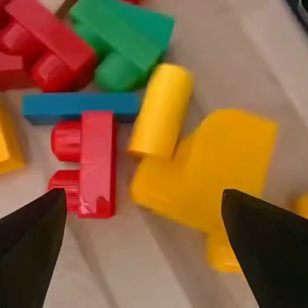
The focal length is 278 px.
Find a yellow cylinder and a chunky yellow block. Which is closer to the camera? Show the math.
Yellow cylinder: pixel (161, 97), depth ~ 17.0 cm
Chunky yellow block: pixel (217, 167), depth ~ 13.2 cm
Depths: 13.2 < 17.0
Closer to the camera: chunky yellow block
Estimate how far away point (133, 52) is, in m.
0.173
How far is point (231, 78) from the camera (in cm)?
20.8
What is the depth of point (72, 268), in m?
0.178
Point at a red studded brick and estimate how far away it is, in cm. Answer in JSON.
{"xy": [89, 163], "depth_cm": 15.8}
